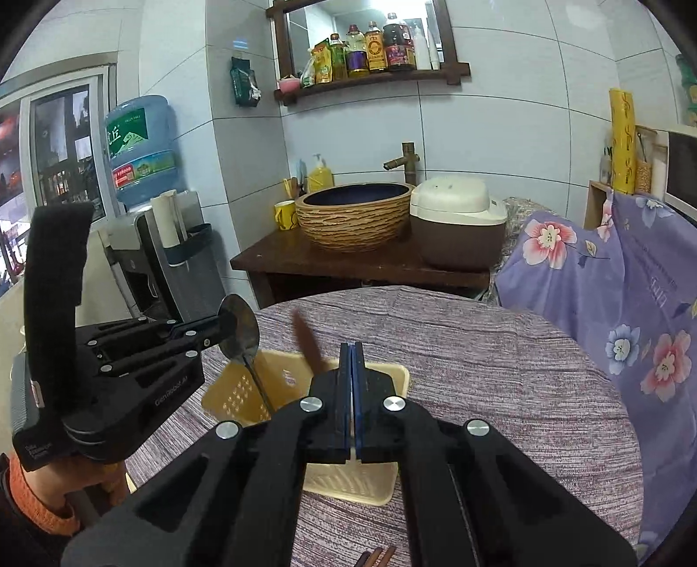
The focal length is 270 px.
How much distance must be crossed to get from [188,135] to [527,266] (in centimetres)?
112.0

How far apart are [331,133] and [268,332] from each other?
33.97 inches

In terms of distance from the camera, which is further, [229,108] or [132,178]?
[229,108]

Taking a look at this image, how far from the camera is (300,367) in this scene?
8.14 inches

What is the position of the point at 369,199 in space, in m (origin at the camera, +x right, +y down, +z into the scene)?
(0.078, -0.307, 0.951)

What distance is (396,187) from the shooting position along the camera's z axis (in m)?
0.883

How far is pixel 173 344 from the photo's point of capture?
130 millimetres

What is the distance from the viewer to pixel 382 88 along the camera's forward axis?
0.818 metres

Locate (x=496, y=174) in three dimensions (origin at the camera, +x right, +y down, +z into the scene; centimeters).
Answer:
(55.3, -40.8, 83.5)

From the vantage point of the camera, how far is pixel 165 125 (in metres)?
0.676

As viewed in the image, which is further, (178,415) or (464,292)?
(464,292)

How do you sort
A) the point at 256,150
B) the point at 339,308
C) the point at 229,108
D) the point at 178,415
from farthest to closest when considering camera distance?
the point at 256,150 → the point at 229,108 → the point at 339,308 → the point at 178,415

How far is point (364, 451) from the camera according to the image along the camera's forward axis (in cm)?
6.9

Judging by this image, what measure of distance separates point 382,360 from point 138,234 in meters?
0.801

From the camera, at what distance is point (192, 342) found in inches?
5.40

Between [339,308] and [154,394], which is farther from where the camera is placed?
[339,308]

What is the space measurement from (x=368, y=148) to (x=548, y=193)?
734 millimetres

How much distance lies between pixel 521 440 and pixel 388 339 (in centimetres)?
26.2

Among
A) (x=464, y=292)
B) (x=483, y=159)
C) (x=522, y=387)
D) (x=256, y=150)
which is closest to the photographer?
(x=522, y=387)

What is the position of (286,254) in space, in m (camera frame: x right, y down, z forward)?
(-0.195, -0.091, 0.823)

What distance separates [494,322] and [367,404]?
0.411 m

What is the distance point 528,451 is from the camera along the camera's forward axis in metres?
0.210

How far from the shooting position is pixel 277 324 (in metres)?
0.502
